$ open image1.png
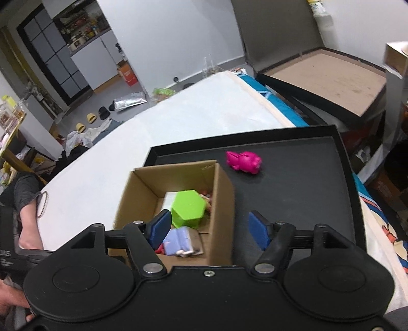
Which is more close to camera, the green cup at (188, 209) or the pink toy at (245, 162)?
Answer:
the green cup
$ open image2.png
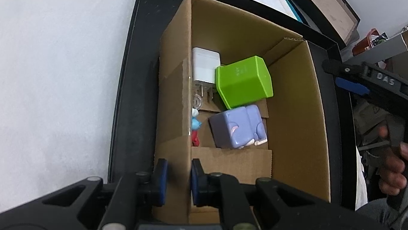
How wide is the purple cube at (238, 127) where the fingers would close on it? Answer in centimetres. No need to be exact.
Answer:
about 4 cm
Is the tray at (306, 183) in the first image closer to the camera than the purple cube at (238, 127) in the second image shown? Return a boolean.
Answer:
false
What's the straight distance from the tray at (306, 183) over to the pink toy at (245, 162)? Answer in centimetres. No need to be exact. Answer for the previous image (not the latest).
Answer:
about 12 cm
